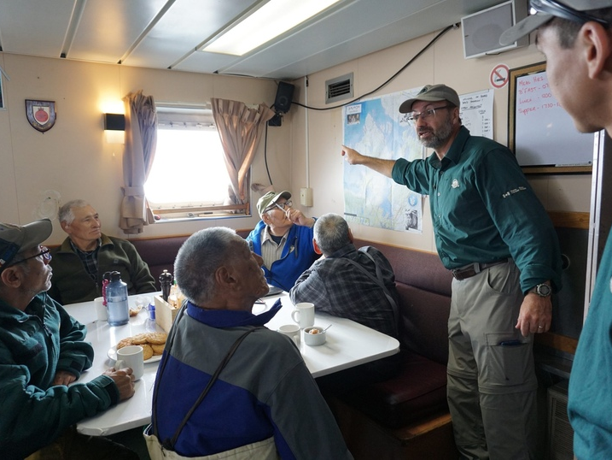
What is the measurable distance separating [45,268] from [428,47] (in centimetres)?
264

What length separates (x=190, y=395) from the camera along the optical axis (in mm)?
1152

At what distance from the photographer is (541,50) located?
2.62ft

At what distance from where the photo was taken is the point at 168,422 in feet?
3.93

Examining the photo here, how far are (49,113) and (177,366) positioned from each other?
3.23 m

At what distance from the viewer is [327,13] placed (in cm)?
254

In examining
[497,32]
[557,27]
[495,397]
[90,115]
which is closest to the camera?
[557,27]

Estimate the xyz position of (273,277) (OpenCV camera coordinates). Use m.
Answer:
(-0.25, 0.36, 3.28)

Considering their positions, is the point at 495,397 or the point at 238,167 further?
the point at 238,167

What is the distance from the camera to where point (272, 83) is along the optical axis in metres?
4.50

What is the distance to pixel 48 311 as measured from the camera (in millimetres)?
1786

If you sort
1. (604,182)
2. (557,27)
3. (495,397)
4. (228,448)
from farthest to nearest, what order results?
1. (495,397)
2. (604,182)
3. (228,448)
4. (557,27)

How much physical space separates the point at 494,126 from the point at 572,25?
201cm

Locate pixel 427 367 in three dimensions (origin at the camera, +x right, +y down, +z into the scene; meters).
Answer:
(0.68, 0.77, 2.44)

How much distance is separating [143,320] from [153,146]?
212 cm

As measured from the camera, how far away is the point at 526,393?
2.01m

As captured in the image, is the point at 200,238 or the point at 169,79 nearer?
the point at 200,238

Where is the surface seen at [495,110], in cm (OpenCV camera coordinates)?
(112, -70, 256)

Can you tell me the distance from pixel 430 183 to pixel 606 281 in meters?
1.79

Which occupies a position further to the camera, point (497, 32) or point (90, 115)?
point (90, 115)

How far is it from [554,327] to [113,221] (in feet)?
11.4

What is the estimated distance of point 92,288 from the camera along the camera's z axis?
120 inches

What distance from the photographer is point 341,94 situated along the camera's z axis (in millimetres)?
3779
